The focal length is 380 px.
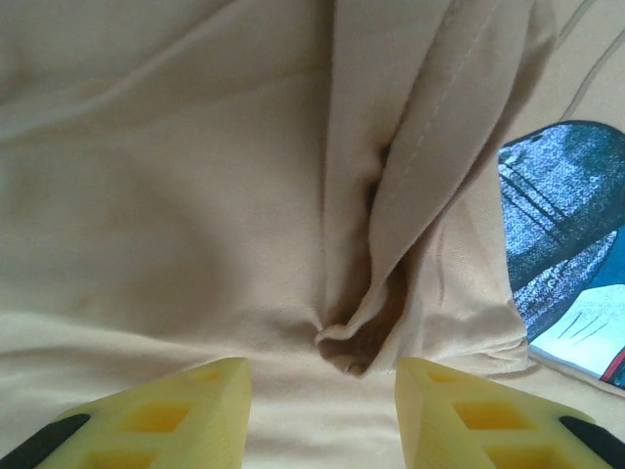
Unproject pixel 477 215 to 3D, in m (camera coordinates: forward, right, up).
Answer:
(0.109, 0.046, 0.006)

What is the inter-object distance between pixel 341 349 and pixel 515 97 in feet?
0.264

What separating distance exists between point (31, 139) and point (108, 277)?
35 mm

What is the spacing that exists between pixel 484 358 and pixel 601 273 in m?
0.053

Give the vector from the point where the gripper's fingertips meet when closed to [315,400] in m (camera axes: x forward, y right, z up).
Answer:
(0.036, -0.002, -0.021)

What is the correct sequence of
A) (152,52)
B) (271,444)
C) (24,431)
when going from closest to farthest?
(152,52) < (24,431) < (271,444)

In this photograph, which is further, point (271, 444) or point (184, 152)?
point (271, 444)

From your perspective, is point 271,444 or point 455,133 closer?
point 455,133

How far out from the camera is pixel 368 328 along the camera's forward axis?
10.8cm

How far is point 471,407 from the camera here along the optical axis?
0.070m

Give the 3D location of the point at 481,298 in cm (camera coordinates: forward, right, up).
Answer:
(12.0, 5.2, -2.0)

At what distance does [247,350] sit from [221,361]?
30 mm

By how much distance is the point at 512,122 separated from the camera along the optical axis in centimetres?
9.3

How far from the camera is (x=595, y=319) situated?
0.499 feet

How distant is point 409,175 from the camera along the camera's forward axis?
8.7 centimetres

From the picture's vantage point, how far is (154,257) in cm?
9.4

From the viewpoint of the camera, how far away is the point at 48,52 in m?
0.070

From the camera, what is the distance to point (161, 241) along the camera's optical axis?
9.3 cm

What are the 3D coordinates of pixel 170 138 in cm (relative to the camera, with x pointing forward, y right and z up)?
(8.2, -3.2, 2.1)

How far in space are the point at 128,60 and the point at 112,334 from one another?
0.070 m

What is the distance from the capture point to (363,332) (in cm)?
10.9

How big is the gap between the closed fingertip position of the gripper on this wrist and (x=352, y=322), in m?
0.018

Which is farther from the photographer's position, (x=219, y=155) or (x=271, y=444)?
(x=271, y=444)

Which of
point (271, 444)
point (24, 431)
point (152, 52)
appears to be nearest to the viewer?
point (152, 52)

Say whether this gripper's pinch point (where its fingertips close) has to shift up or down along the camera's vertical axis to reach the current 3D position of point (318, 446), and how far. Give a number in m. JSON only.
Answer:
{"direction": "down", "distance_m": 0.046}

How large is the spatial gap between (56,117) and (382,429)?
0.145 meters

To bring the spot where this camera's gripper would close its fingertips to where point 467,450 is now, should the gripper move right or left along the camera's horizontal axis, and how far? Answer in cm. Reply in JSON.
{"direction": "right", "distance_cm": 2.0}
